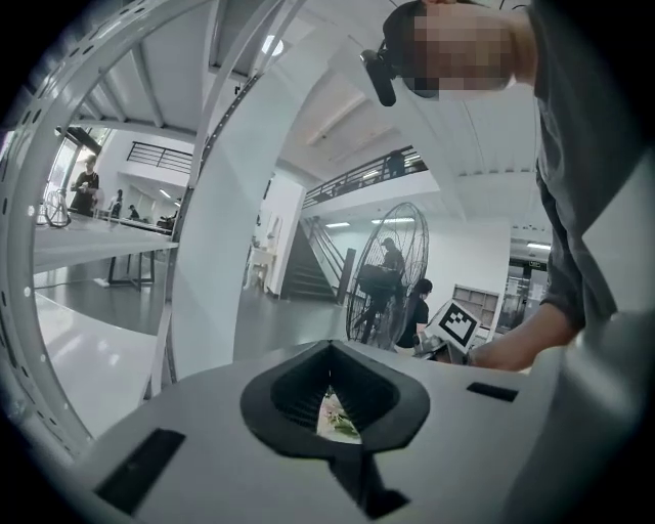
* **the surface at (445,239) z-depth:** 271 cm
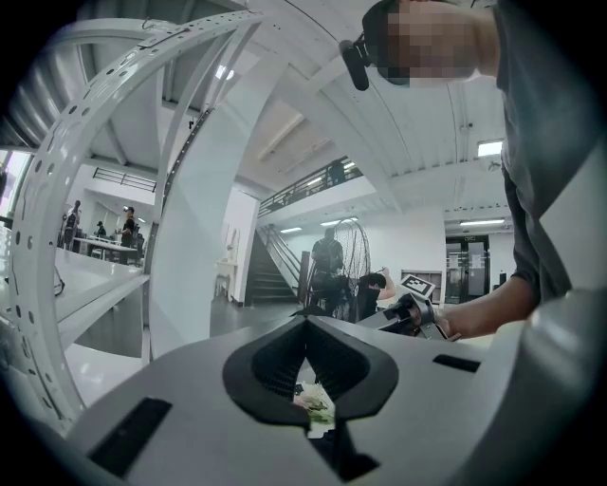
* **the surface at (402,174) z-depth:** 213 cm
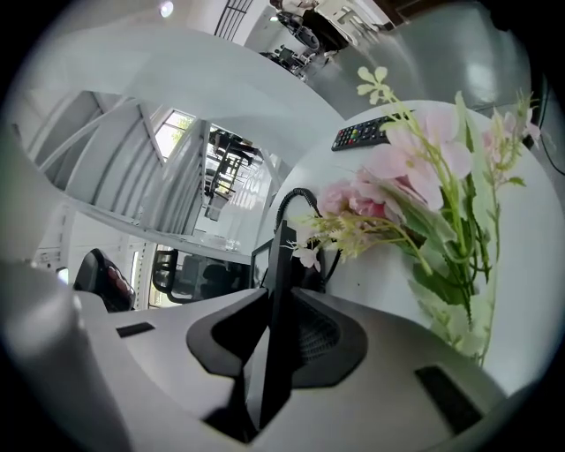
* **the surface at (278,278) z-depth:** 10 cm
